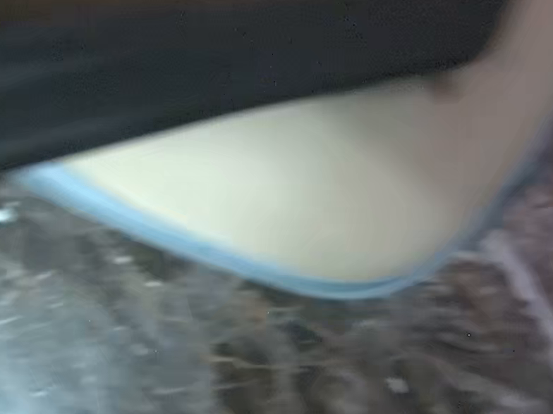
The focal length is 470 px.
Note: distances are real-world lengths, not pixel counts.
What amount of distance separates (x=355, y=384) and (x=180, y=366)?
40 mm

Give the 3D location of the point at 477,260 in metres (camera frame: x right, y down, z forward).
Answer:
(0.044, 0.012, 0.117)

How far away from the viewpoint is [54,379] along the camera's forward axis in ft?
0.320

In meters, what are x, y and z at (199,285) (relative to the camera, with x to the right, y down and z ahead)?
(-0.018, 0.017, 0.106)

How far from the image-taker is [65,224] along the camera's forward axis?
0.337 feet

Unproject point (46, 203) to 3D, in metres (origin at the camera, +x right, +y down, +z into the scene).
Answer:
(-0.053, -0.001, 0.103)

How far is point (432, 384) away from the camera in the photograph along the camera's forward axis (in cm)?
11.2

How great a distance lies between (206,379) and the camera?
4.07 inches

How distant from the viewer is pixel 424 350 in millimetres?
112

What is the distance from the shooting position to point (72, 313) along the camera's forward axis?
10.0 cm

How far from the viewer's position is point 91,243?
103 millimetres

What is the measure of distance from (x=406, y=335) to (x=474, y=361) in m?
0.016

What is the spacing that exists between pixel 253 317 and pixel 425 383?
4.1 centimetres

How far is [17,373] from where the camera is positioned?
3.80 inches

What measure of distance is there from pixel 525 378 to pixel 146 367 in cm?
8.5

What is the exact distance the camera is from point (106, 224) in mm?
104
